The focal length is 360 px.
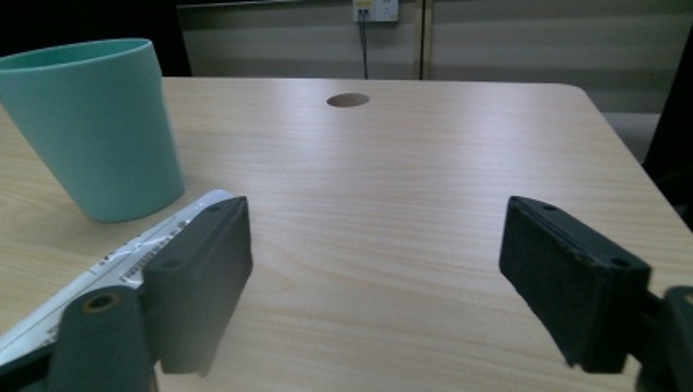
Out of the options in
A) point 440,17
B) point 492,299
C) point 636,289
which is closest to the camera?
point 636,289

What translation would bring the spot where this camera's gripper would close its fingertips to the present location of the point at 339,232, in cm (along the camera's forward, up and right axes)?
(9.5, -1.5, -1.3)

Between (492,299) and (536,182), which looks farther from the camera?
(536,182)

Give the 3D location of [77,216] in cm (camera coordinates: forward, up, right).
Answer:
(24.4, -1.5, -18.6)

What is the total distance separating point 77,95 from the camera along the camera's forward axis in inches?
7.21

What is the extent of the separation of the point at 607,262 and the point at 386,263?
0.404ft

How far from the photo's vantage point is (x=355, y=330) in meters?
0.150

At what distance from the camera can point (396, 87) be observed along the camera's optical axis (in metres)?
0.436

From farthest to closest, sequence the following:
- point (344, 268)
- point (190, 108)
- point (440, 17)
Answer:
point (440, 17)
point (190, 108)
point (344, 268)

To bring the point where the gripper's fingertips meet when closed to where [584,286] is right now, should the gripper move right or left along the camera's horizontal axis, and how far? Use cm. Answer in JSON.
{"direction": "right", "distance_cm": 3.7}

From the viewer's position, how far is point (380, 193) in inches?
9.43

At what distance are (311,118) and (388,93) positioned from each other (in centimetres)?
10.5

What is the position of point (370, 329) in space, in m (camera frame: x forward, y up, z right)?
(0.151, -0.057, 0.010)

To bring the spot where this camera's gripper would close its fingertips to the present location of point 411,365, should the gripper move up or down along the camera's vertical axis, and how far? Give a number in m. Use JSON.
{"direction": "down", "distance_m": 0.058}

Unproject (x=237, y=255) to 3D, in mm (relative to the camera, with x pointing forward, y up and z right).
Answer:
(91, -16, -28)

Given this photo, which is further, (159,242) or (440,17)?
(440,17)

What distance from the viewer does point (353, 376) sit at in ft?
0.438

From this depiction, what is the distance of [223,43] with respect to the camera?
1.564m

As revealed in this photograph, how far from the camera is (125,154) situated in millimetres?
211

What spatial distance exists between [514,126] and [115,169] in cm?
31.0

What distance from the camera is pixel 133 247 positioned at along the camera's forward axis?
166mm

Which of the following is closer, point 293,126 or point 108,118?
point 108,118

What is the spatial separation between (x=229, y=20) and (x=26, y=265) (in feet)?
5.052

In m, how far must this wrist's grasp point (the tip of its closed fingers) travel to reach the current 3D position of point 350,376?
0.066

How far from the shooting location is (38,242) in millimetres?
221

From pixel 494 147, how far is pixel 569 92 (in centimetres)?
17.1

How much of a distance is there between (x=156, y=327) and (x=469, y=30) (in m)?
1.422
